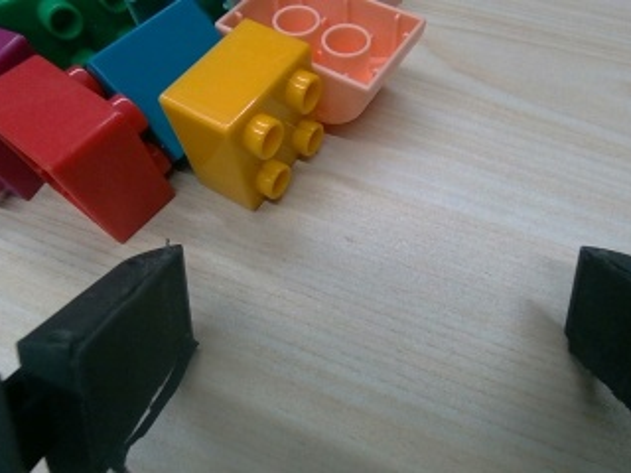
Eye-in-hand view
Tell me if the point at (359, 339) is beyond 5 cm from the camera. Return JSON. -> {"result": true}
Compute the norm of the vector from the point at (359, 339) to the point at (249, 24). Report lengths in centimeters. Return JSON. -> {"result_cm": 7.9}
Looking at this photo, what's the depth of the point at (517, 284)? Report lengths in centimeters. Return JSON. -> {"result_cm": 10.2}
Tell me if the point at (233, 312) is nearer to the camera than 4.7 cm. Return JSON. -> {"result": false}
Is distance camera to the point at (610, 235) smaller than 20 cm? Return JSON. -> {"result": true}
